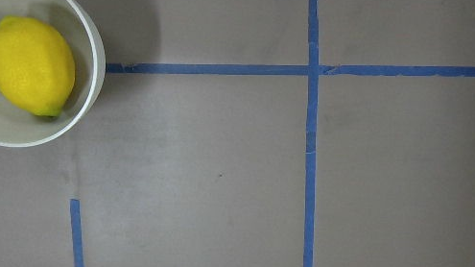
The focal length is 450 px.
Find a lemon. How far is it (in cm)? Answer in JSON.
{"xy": [31, 63], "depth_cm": 38.8}
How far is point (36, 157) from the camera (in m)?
0.46
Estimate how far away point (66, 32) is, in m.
0.44
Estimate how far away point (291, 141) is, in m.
0.46
